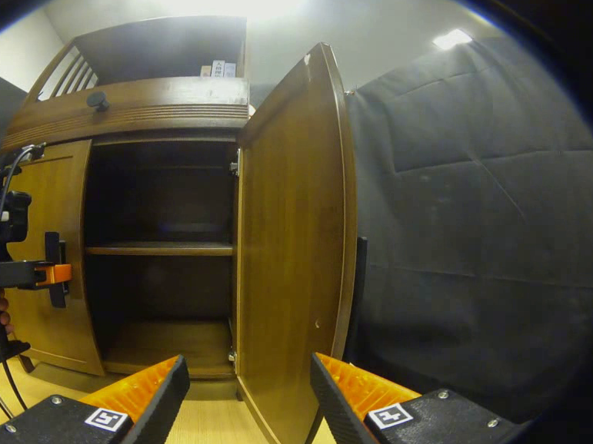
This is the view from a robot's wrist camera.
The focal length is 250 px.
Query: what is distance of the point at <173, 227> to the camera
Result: Around 63.7 centimeters
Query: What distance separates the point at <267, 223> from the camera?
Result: Around 28.3 centimeters
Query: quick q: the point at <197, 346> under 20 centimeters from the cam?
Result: Nope
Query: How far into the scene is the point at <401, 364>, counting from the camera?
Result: Around 62.8 centimeters
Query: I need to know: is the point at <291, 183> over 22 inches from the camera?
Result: Nope
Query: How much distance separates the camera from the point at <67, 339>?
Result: Around 25.6 centimeters
